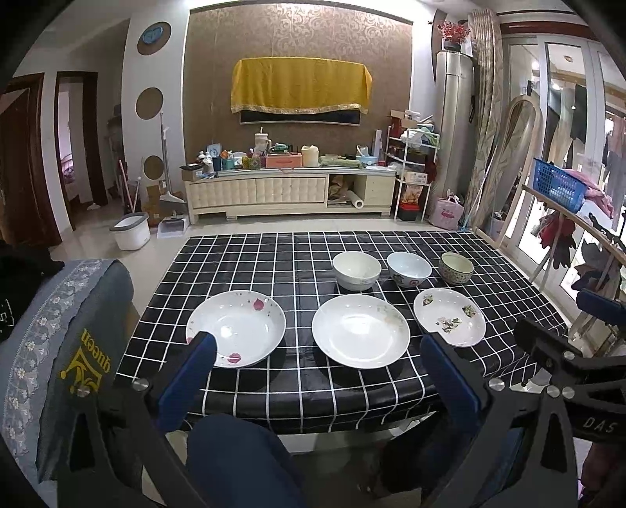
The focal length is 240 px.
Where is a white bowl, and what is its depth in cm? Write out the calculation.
Pixel: (357, 270)
Edges: (332, 271), (381, 271)
Span in pixels = 381 - 332 = 49 px
Actual span ≈ 11.4 cm
Depth = focal length · actual span / span in pixels = 240 · 11.4 / 49 = 55.8 cm
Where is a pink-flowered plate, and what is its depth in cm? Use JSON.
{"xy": [235, 327], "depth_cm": 43.2}
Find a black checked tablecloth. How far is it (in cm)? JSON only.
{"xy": [273, 265], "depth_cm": 62.4}
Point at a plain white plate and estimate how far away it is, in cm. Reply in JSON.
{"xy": [360, 330], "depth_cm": 44.3}
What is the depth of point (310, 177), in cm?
178.9
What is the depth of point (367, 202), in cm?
201.5
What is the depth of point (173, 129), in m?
1.632
